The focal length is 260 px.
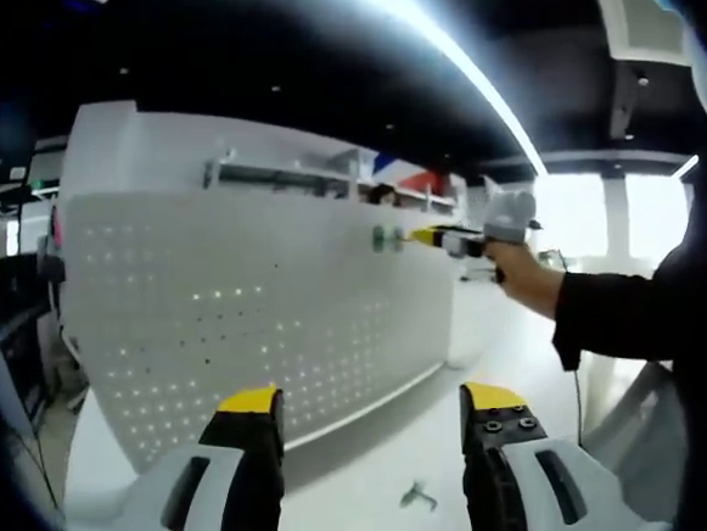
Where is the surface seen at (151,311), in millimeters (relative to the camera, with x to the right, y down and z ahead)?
(-217, 47, 211)

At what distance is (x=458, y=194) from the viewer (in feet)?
15.067

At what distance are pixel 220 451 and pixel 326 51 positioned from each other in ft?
8.786

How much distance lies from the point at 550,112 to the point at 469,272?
2736mm

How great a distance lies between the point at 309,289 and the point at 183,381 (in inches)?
8.18

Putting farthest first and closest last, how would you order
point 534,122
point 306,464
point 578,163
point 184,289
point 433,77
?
point 578,163 > point 534,122 > point 433,77 > point 306,464 > point 184,289

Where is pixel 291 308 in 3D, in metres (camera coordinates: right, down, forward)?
(-0.081, 0.056, 0.328)

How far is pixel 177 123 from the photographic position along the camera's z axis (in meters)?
1.950

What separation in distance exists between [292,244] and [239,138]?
2.794m

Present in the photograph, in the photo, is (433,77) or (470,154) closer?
(433,77)

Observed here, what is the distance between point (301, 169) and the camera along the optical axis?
7.961 ft

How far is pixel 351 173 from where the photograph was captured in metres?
2.786

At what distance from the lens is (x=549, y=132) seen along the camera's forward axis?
9.097ft

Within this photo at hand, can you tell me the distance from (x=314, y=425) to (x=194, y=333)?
9.48 inches

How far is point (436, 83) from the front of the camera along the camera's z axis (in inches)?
90.63

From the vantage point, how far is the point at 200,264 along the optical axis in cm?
24.9

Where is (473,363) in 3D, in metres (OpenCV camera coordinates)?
(0.312, 0.257, 0.590)

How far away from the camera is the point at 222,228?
0.865ft

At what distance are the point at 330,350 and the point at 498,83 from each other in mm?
3240

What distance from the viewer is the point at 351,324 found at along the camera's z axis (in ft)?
1.297

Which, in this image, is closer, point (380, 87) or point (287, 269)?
point (287, 269)

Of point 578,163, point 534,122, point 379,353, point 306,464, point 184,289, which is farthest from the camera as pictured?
point 578,163

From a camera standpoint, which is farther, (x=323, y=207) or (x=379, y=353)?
(x=379, y=353)
